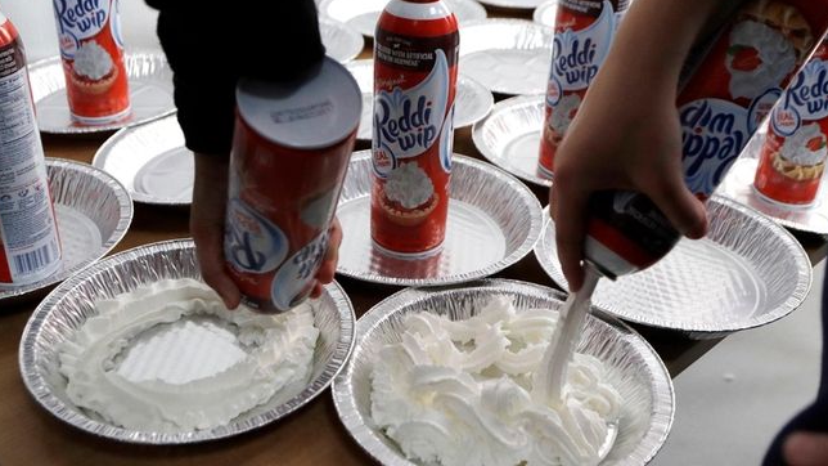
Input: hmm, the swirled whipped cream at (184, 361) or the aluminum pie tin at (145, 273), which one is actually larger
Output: aluminum pie tin
